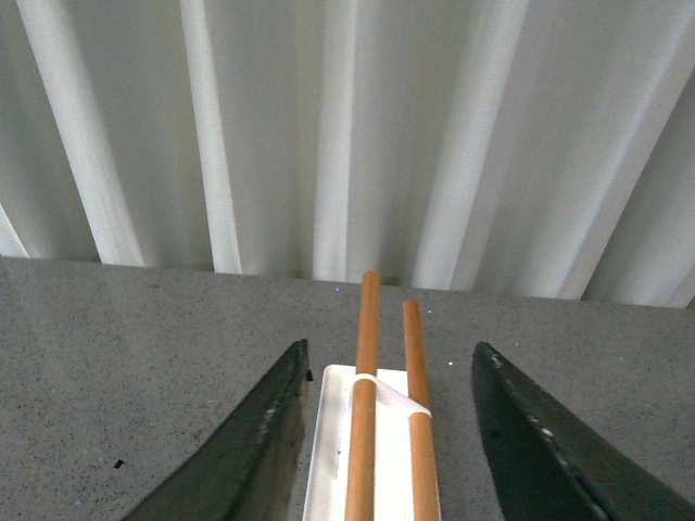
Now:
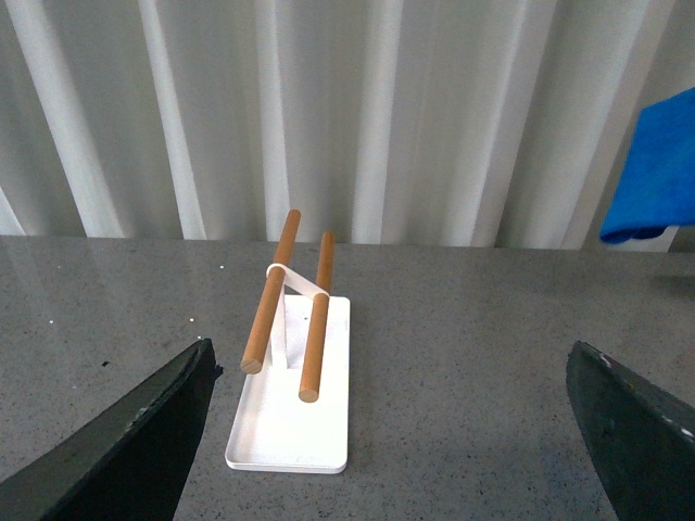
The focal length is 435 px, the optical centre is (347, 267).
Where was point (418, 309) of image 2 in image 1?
hidden
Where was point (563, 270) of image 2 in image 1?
[674, 339]
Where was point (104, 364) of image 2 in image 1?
[118, 464]
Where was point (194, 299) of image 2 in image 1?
[231, 363]
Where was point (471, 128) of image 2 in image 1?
[582, 162]
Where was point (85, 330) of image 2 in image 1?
[94, 407]
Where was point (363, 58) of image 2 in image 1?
[460, 69]
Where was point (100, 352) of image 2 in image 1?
[113, 443]
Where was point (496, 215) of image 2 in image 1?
[593, 265]
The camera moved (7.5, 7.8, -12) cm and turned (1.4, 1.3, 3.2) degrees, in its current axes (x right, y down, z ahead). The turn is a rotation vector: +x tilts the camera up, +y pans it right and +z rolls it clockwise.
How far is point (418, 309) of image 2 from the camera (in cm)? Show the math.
Match in image 1: hidden, so can't triangulate
Estimated depth ≈ 57.8 cm
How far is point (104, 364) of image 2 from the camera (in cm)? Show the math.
Match in image 1: (118, 464)
Lens distortion: small
Corrected for the turn = (118, 464) rotated by (-1.4, -1.3, -3.2) degrees = (114, 493)
Parallax in y = 493 - 364 = 129 px
Pixels from centre = 493 - 267 = 226 px
Depth = (focal length × move down - pixels from centre × move ahead) / parallax = (435 × 7.8 - 226 × (-12)) / 129 = (3393 - (-2712)) / 129 = 6105 / 129 = 47.3 cm
